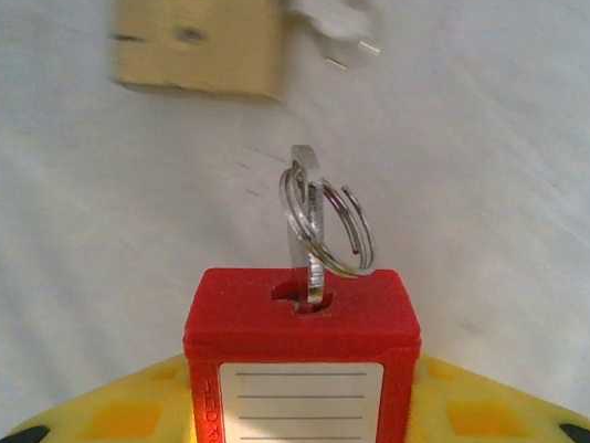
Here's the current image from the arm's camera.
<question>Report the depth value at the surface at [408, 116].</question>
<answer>About 103 mm.</answer>
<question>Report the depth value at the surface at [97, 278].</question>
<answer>About 122 mm.</answer>
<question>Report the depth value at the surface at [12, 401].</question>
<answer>About 130 mm.</answer>
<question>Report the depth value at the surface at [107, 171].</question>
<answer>About 119 mm.</answer>
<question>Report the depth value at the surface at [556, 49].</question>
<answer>About 96 mm.</answer>
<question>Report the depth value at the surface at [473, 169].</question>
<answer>About 102 mm.</answer>
